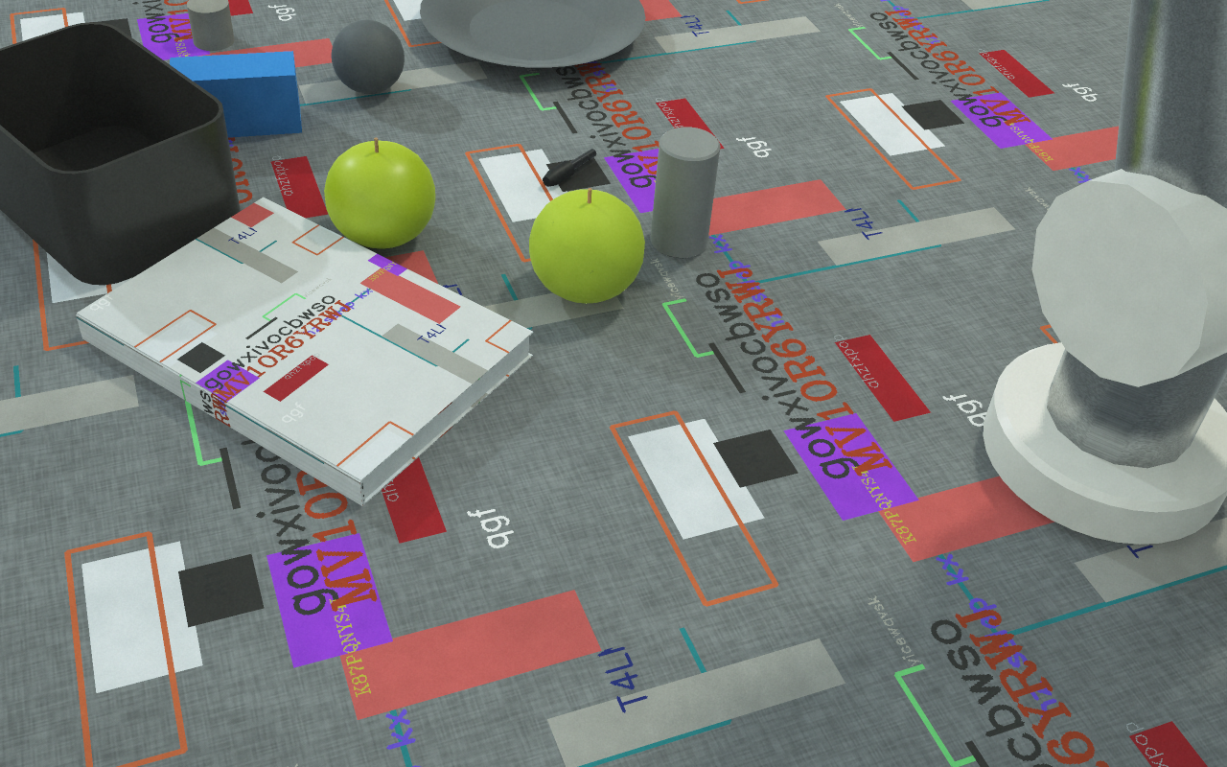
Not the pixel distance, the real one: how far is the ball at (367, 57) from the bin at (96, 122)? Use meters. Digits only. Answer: 0.207
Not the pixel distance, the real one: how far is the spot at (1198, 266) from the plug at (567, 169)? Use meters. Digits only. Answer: 0.479
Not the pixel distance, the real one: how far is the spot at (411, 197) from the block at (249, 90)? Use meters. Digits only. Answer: 0.196
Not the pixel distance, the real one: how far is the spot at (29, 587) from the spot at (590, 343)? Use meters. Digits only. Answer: 0.355
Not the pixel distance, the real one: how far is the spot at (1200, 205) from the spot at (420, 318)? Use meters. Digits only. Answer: 0.445
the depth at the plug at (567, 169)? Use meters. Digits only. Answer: 0.961
